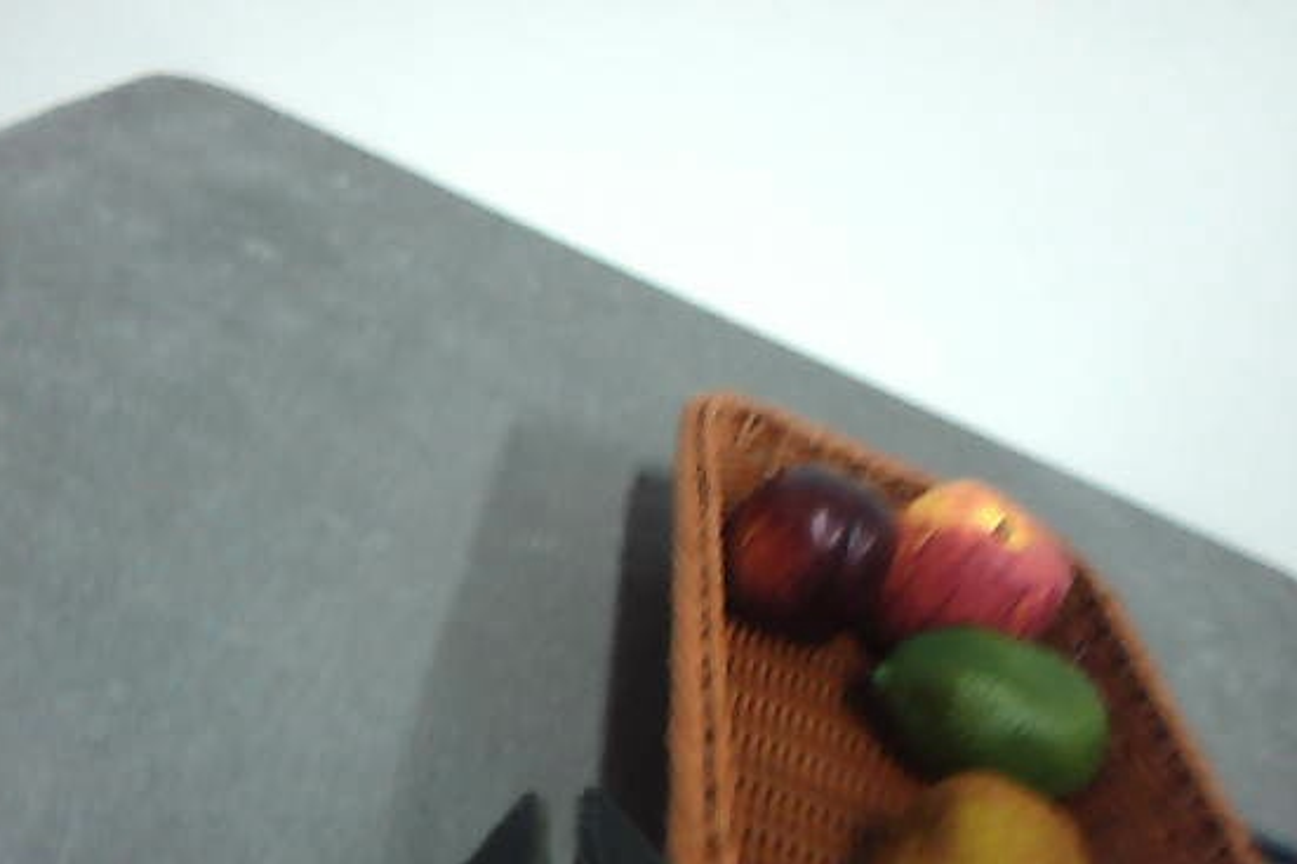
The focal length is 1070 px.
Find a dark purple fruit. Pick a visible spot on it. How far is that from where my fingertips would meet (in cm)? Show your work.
Where the fingertips would meet: at (572, 823), depth ≈ 12.3 cm
Dark purple fruit: at (808, 547), depth ≈ 37.6 cm
Ahead = object depth − fingertip depth = 37.6 − 12.3 = 25.3 cm
Right of the fingertips ≈ 8.5 cm
Down from the fingertips ≈ -3.6 cm
Distance = √(ahead² + right² + down²) = √(25.3² + 8.5² + (-3.6)²) = 26.9 cm
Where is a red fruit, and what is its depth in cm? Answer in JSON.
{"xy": [978, 561], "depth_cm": 38.8}
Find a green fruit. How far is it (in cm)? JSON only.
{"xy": [996, 705], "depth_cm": 35.3}
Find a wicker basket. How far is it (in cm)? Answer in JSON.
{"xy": [768, 778], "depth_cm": 34.4}
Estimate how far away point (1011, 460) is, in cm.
73.7
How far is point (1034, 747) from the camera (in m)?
0.35
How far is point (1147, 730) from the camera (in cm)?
37.9
